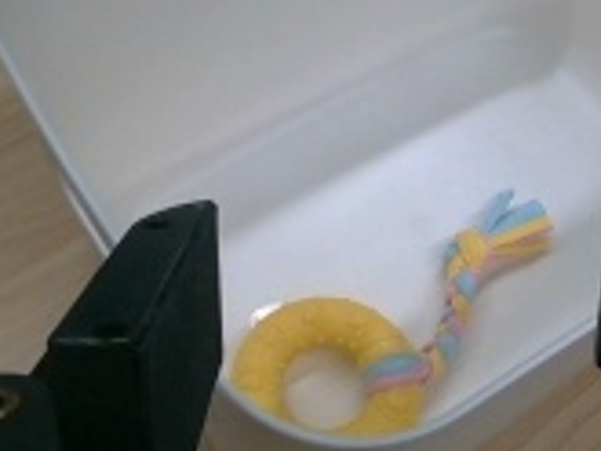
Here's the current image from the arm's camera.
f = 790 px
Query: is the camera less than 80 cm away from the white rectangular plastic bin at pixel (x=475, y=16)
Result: yep
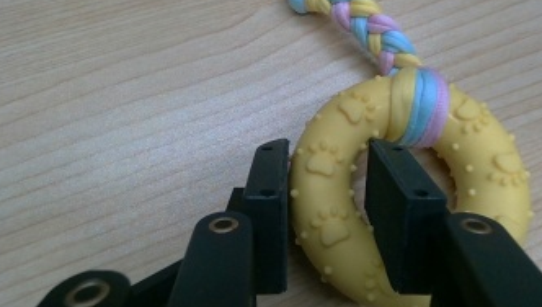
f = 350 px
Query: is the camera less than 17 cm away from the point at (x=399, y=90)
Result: yep
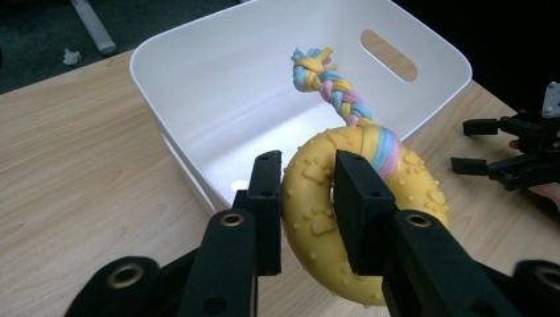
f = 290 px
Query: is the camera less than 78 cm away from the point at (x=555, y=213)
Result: yep
